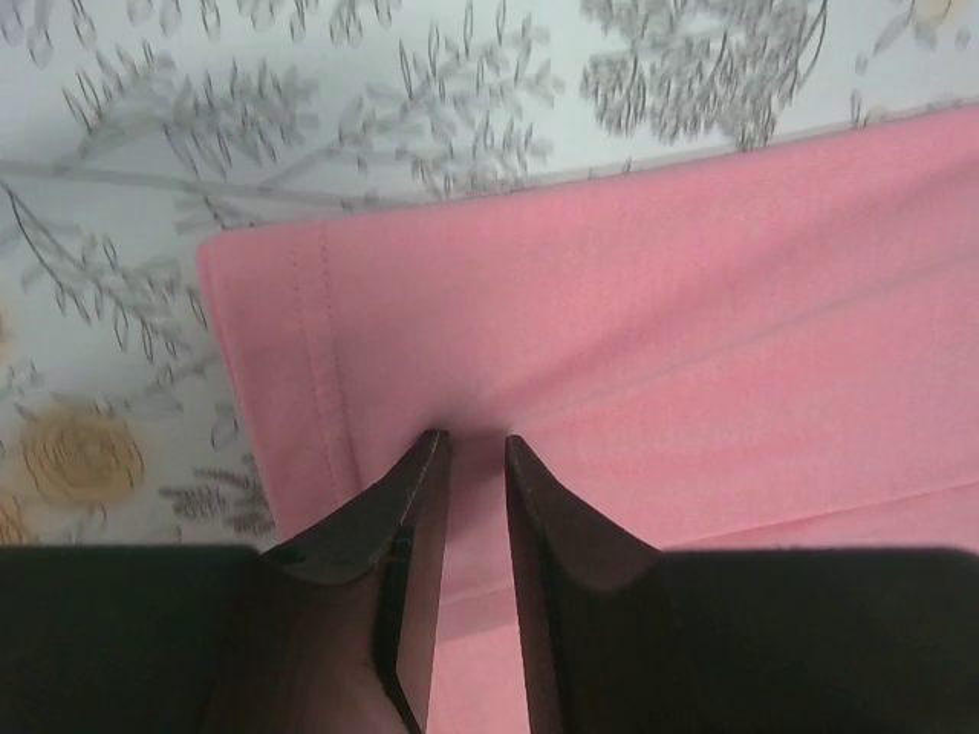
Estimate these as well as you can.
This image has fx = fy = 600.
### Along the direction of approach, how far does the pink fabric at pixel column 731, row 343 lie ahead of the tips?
Approximately 1.9 cm.

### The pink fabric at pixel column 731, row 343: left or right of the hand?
Going by the photo, right.

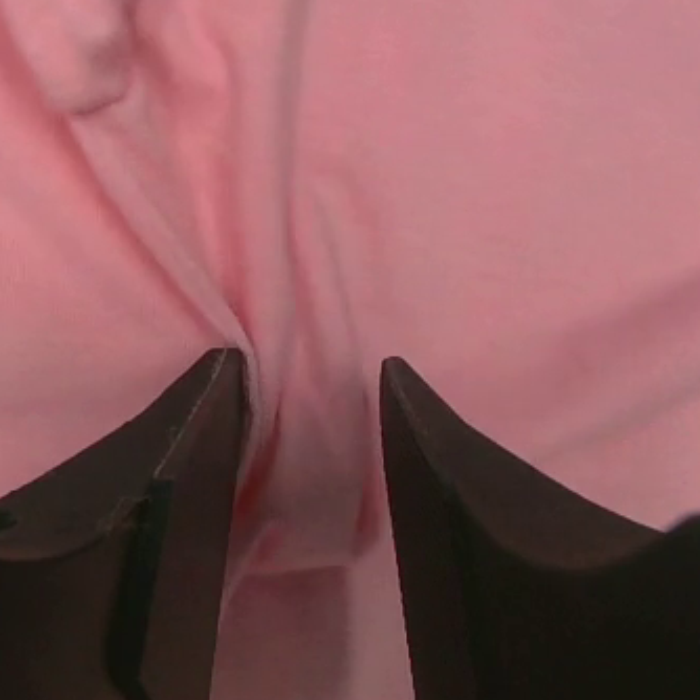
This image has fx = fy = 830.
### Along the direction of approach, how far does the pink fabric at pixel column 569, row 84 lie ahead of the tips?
Approximately 6.2 cm.

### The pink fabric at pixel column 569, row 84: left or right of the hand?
Going by the photo, right.

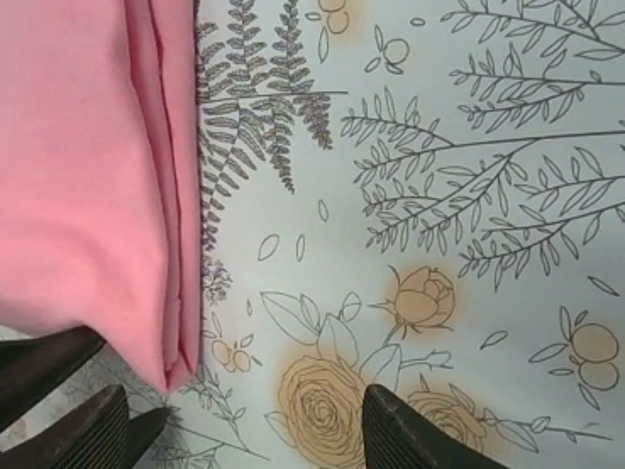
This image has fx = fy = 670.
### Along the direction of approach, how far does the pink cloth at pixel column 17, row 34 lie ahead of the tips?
Approximately 15.3 cm.

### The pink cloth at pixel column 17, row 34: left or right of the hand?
Going by the photo, left.

